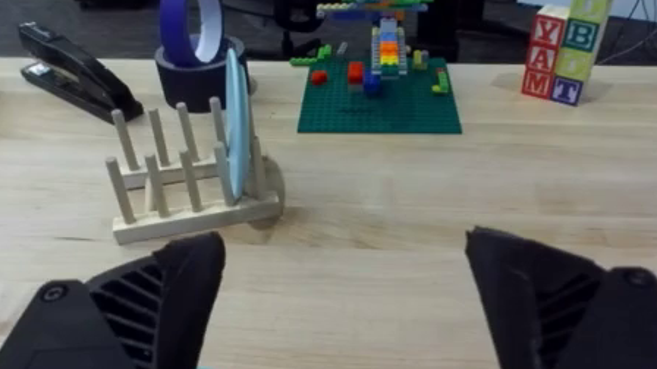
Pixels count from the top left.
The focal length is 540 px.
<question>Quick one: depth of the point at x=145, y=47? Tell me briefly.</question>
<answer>Approximately 287.6 cm.</answer>
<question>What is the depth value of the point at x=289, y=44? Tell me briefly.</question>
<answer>That's 227.0 cm.</answer>
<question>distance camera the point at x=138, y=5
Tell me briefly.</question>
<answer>It's 334.3 cm away.</answer>
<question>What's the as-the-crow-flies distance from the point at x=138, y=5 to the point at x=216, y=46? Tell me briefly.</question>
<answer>Approximately 310.2 cm.</answer>
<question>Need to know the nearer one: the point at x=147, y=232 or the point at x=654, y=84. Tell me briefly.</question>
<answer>The point at x=147, y=232, by the look of it.</answer>
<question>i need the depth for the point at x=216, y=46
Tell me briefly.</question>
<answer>About 57.9 cm from the camera.</answer>
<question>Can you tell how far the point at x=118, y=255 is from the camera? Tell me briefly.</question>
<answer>About 40.3 cm.</answer>
